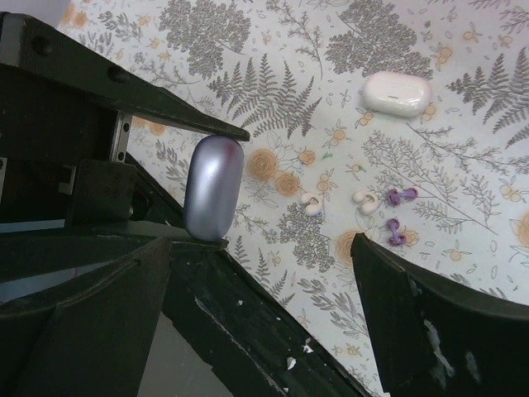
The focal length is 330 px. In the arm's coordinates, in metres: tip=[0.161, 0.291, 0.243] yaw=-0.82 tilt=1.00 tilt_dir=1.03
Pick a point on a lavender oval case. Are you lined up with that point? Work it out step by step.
Lavender oval case: at (217, 160)
Spot straight below the gripper: (345, 233)
Gap right in the image ≈ -0.031 m
Gap up in the image ≈ 0.043 m
Image right, in the arm's axes = (cos(yaw), sin(yaw)) = (cos(-0.82), sin(-0.82)) = (0.682, -0.731)
Image up, in the arm's axes = (-sin(yaw), cos(yaw)) = (0.731, 0.682)
Move = gap right × image right + gap up × image up = -0.031 × (0.682, -0.731) + 0.043 × (0.731, 0.682) = (0.010, 0.052) m
New position = tip + move = (0.161, 0.291) + (0.010, 0.052) = (0.171, 0.343) m
Distance to move = √(0.010² + 0.052²) = 0.053 m
Lined up (within 0.02 m)? 0.053 ≥ 0.02, so no
